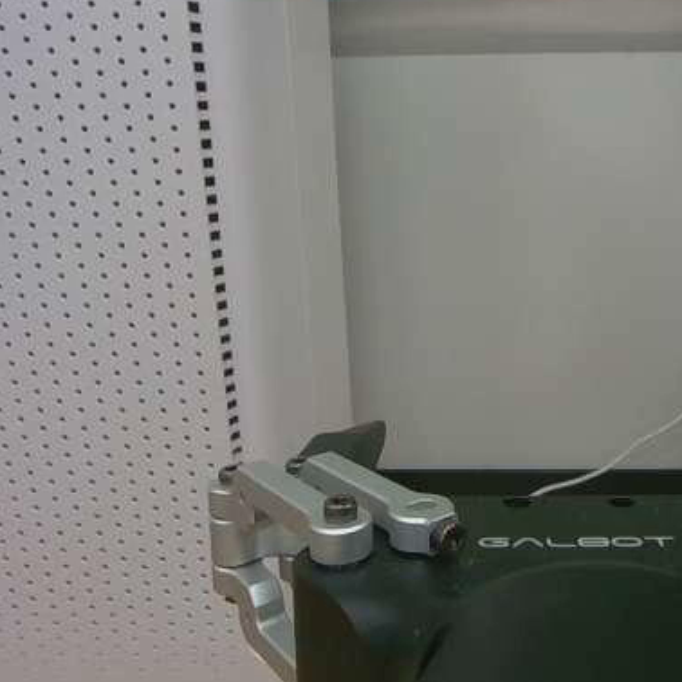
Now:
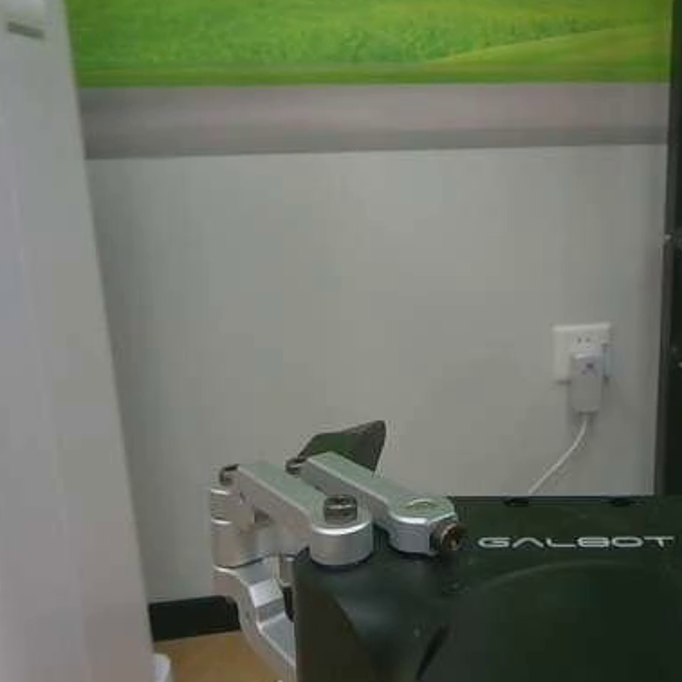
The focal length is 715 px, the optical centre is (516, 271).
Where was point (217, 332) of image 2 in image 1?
[416, 221]
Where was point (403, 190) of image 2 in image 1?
[592, 91]
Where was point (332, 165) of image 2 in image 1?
[528, 65]
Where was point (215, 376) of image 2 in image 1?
[412, 262]
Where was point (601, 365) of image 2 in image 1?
out of view
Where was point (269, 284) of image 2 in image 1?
[465, 177]
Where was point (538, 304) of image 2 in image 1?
out of view
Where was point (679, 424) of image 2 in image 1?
out of view
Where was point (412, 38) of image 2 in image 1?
out of view
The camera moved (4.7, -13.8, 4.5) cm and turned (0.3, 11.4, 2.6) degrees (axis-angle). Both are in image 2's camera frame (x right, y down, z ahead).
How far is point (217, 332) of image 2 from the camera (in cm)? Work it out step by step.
Same point in image 1: (416, 221)
Lens distortion: small
Without the rotation = (416, 221) rotated by (-0.3, -11.4, -2.6) degrees = (263, 231)
Disparity in y = 231 − 332 = -101 px
Pixels from centre = 231 − 271 = -40 px
Depth = (focal length × move down − pixels from centre × move ahead) / disparity = (715 × (-13.8) − (-40) × 4.5) / (-101) = (-9867 − (-180)) / (-101) = -9687 / (-101) = 95.9 cm
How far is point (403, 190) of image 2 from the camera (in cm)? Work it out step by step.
Same point in image 1: (592, 91)
Lens distortion: small
Without the rotation = (592, 91) rotated by (-0.3, -11.4, -2.6) degrees = (441, 95)
Disparity in y = 95 − 190 = -95 px
Pixels from centre = 95 − 271 = -176 px
Depth = (focal length × move down − pixels from centre × move ahead) / disparity = (715 × (-13.8) − (-176) × 4.5) / (-95) = (-9867 − (-792)) / (-95) = -9075 / (-95) = 95.5 cm
